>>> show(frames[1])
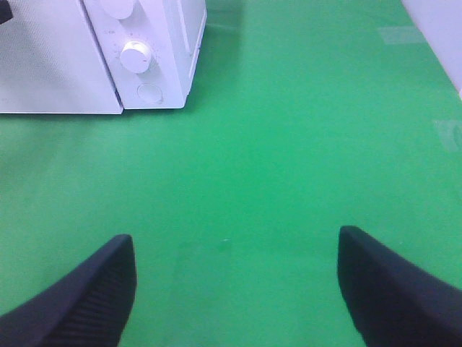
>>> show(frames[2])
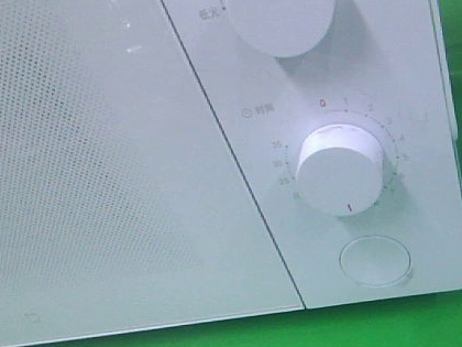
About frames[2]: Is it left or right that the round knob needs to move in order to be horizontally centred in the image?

left

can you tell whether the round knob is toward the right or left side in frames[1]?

left

